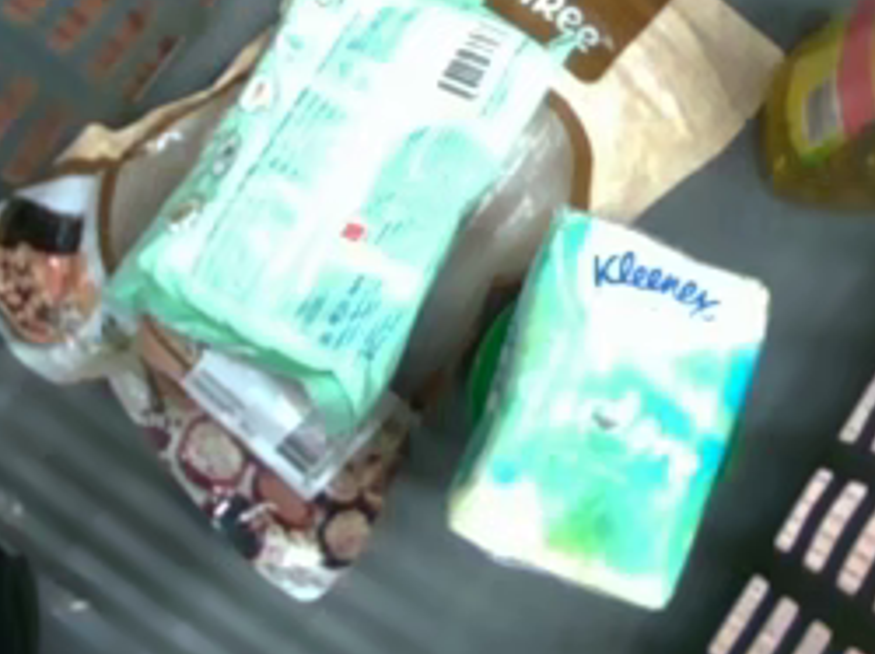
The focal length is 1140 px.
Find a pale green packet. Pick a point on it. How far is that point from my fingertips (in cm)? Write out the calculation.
Where the fingertips would meet: at (541, 593), depth ≈ 9.5 cm
Pale green packet: at (281, 264), depth ≈ 29.8 cm
Forward = object depth - fingertip depth = 29.8 - 9.5 = 20.3 cm
Right of the fingertips ≈ -7.0 cm
Down from the fingertips ≈ -1.5 cm
Total distance = √(forward² + right² + down²) = √(20.3² + (-7.0)² + (-1.5)²) = 21.5 cm
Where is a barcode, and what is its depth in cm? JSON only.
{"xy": [467, 68], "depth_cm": 31.9}
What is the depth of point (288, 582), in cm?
32.9
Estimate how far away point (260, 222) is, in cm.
30.0
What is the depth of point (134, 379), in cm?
31.4
